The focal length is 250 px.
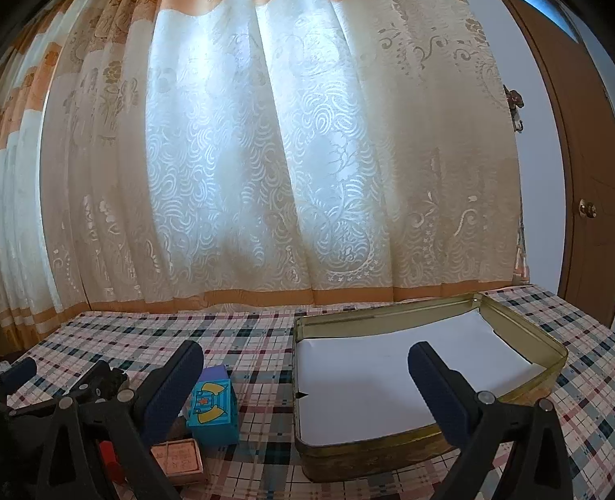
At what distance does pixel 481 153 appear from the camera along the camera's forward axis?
13.98 inches

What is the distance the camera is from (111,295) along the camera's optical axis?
456 millimetres

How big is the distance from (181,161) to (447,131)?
0.482 metres

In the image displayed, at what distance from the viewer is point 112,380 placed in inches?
7.20

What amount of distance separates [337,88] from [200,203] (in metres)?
0.319

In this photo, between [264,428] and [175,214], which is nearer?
[264,428]

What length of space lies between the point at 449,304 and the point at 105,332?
635 mm

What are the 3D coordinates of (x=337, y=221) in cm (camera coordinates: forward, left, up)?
(40.9, -4.9, 4.7)

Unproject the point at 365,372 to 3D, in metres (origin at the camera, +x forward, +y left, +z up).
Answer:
(0.245, -0.065, -0.134)

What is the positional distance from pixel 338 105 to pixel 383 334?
1.160 feet

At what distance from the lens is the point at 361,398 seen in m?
0.207

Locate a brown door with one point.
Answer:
[586, 174]

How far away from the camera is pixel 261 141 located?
1.198 ft

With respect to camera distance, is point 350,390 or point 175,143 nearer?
point 350,390

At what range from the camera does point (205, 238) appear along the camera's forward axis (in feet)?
1.480

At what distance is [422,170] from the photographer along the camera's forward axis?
1.252 feet

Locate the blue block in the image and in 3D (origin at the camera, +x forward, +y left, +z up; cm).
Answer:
(213, 409), at (17.4, 8.3, -13.8)

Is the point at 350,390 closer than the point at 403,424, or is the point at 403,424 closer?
the point at 403,424

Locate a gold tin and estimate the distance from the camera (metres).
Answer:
[383,458], 0.118 metres

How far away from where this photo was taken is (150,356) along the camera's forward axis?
0.300 m
